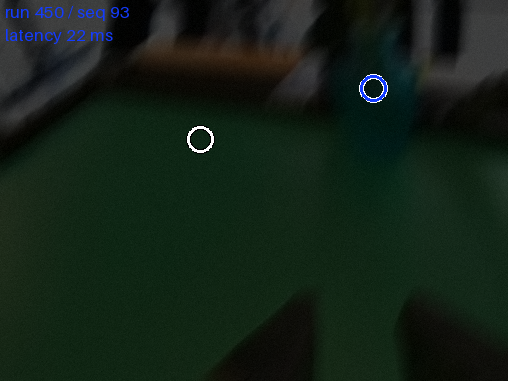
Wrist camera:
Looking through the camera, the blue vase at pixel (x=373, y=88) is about 513 mm away.
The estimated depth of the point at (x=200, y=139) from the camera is 648 mm.
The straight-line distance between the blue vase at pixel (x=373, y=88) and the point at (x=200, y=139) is 226 mm.
